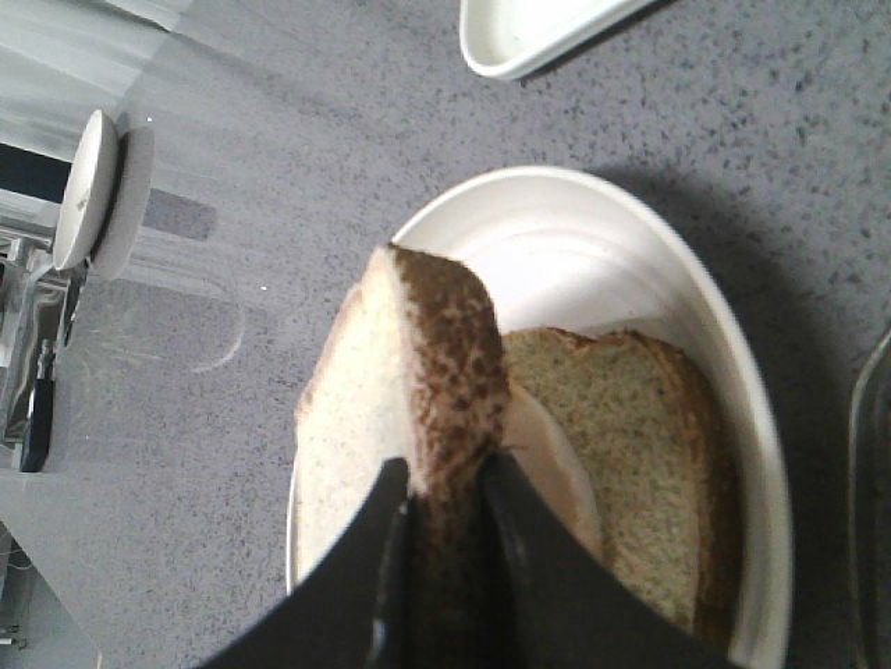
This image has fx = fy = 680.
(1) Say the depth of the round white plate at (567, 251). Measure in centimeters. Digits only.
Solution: 19.1
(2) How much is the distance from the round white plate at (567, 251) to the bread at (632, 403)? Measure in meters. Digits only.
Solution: 0.055
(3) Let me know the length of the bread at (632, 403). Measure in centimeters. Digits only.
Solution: 6.6
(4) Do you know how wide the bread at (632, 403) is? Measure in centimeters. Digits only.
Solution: 3.1
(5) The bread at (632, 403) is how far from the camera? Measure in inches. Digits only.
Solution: 6.0
